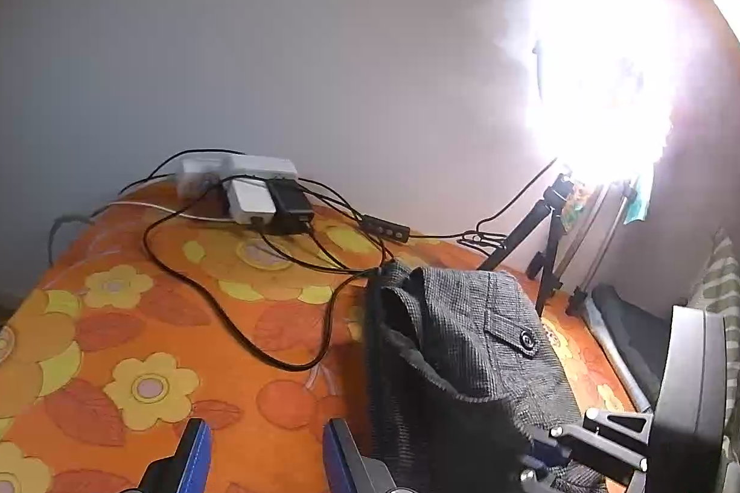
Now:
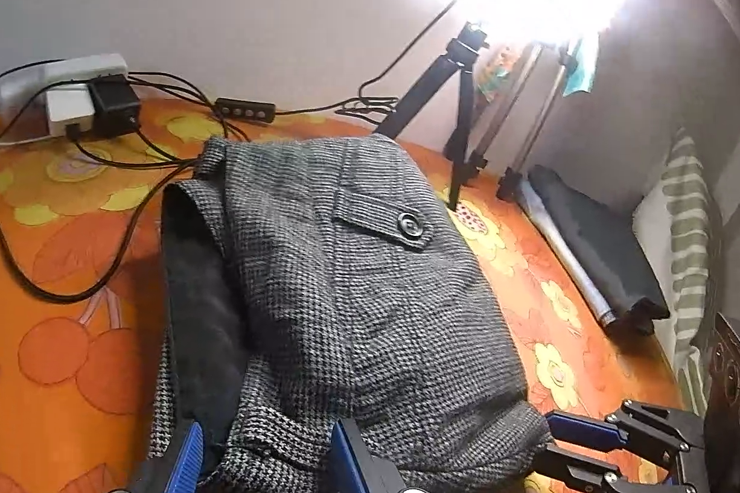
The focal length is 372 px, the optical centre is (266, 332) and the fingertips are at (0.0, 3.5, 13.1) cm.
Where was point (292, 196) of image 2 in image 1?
[462, 312]
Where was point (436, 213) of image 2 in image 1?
[541, 332]
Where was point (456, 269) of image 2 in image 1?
[551, 372]
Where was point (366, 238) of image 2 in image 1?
[503, 346]
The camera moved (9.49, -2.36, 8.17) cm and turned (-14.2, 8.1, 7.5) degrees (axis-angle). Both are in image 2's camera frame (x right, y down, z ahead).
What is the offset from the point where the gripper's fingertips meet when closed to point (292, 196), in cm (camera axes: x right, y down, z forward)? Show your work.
In image 1: (462, 312)
Lens distortion: too large to triangulate
Estimated depth ~ 19.6 cm
Right of the camera ~ 1.4 cm
Down from the camera ~ -7.5 cm
Offset = (right, down, depth) - fingertips = (1.4, -7.5, 19.6) - (0.0, 3.5, 13.1) = (1.4, -11.0, 6.5) cm
Would the fingertips close on that exact spot? no
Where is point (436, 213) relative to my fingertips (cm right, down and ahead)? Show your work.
In image 1: (541, 332)
Lens distortion: too large to triangulate
Estimated depth ~ 21.8 cm
Right of the camera ~ 11.2 cm
Down from the camera ~ -7.8 cm
Offset = (right, down, depth) - fingertips = (11.2, -7.8, 21.8) - (0.0, 3.5, 13.1) = (11.2, -11.3, 8.7) cm
Would the fingertips close on that exact spot? no
